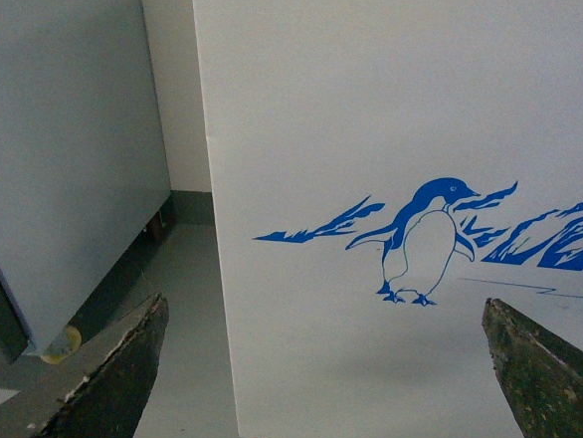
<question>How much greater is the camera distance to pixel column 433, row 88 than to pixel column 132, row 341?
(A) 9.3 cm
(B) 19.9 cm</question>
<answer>B</answer>
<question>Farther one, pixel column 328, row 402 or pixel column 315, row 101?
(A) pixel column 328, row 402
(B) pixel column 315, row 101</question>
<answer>A</answer>
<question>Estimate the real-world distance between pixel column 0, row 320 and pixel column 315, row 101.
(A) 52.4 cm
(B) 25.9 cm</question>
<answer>A</answer>
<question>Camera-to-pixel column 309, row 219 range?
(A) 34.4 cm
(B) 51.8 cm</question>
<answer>A</answer>
